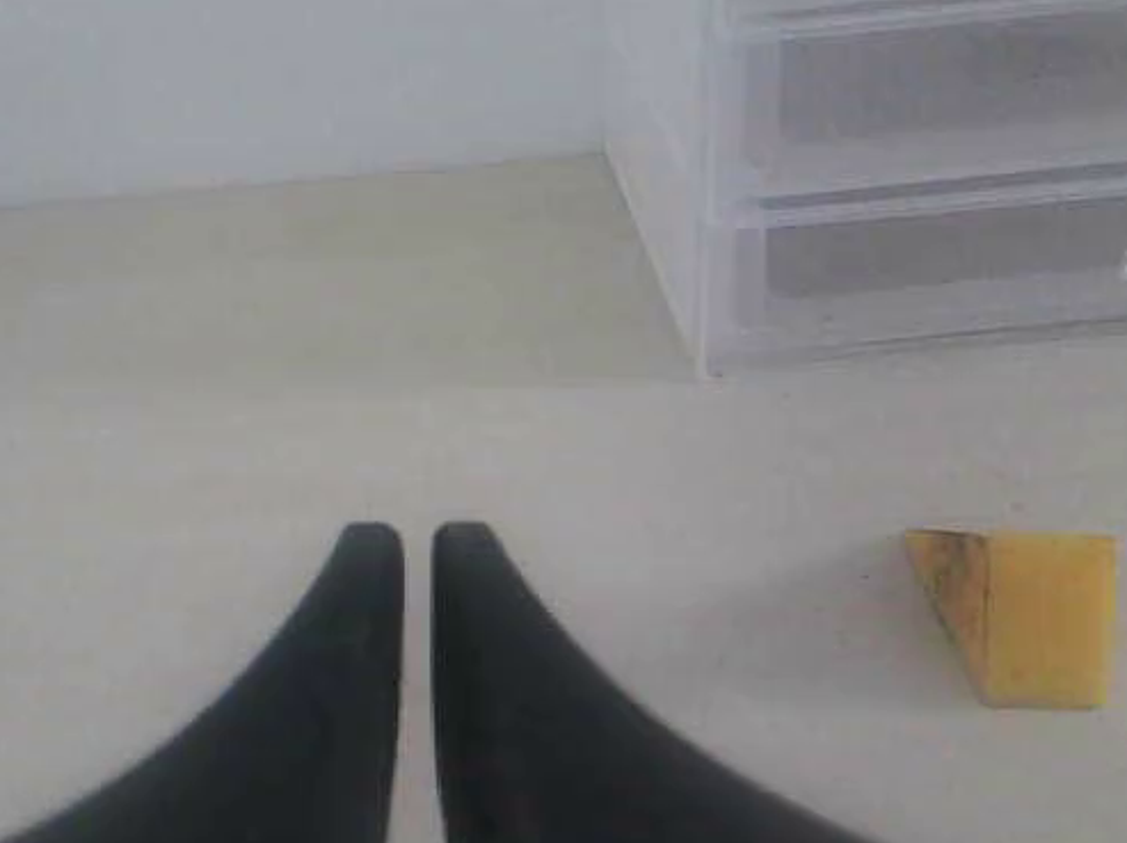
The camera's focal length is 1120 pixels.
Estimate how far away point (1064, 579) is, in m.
0.31
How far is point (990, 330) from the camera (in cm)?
46.9
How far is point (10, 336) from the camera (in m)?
0.57
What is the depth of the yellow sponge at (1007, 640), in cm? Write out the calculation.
Real size ≈ 5.0 cm
Endpoints: (1006, 704), (1011, 532)
Size in the image = sqrt((1011 - 1006)^2 + (704 - 532)^2) = 172 px
Distance = focal length * real size / size in the image = 1120 * 5.0 / 172 = 32.6 cm
